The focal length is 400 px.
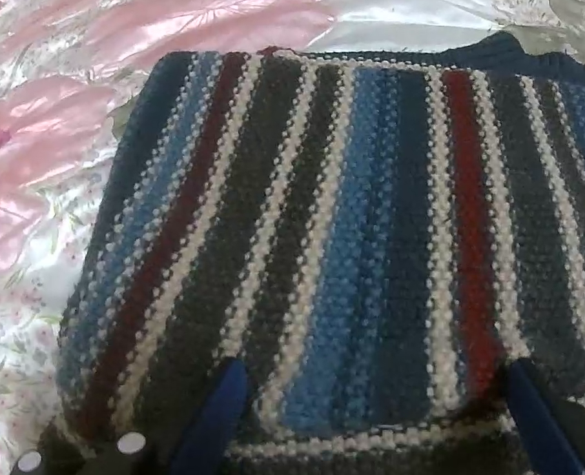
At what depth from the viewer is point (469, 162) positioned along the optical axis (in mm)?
139

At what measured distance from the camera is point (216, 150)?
0.157 metres

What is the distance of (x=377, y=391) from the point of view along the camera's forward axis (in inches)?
3.88

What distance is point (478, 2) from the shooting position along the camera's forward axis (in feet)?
0.759

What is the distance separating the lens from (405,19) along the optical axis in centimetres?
22.3

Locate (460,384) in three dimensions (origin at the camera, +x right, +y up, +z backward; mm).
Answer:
(45, -40, -95)

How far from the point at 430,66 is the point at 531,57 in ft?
0.254

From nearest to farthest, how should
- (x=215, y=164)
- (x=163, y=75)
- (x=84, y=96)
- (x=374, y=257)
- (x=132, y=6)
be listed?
(x=374, y=257)
(x=215, y=164)
(x=163, y=75)
(x=84, y=96)
(x=132, y=6)

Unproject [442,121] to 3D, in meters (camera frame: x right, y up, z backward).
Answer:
(0.061, 0.050, -0.152)

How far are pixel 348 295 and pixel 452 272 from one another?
0.109 feet

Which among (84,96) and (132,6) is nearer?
(84,96)

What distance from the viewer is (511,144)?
14.2 cm

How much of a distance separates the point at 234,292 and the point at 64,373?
0.062m

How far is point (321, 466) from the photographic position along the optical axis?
0.307 feet

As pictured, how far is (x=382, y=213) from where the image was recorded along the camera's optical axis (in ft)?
0.433

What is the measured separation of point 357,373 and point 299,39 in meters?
0.195

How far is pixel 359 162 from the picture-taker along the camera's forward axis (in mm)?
146

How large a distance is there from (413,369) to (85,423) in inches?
3.94

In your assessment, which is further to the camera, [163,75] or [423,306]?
[163,75]

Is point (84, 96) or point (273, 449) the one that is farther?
point (84, 96)

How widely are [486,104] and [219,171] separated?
0.118 meters

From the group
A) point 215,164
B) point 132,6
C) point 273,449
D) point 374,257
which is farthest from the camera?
point 132,6

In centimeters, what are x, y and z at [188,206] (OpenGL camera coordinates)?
(-3.9, 1.1, -14.3)
